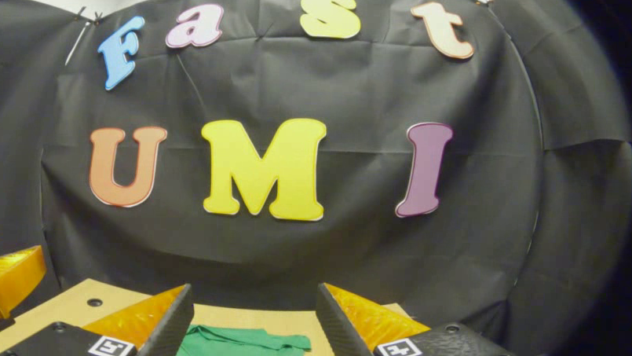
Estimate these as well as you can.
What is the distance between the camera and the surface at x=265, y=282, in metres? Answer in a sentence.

The surface at x=265, y=282 has a depth from the camera of 0.712 metres.

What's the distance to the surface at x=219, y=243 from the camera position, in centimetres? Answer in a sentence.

The surface at x=219, y=243 is at a depth of 68.5 centimetres.

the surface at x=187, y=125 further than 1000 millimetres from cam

No

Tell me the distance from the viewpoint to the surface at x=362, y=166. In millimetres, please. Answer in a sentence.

The estimated depth of the surface at x=362, y=166 from the camera is 696 millimetres.

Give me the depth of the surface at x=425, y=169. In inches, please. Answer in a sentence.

From the lens, the surface at x=425, y=169 is about 27.5 inches away.

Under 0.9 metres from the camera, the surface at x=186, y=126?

Yes

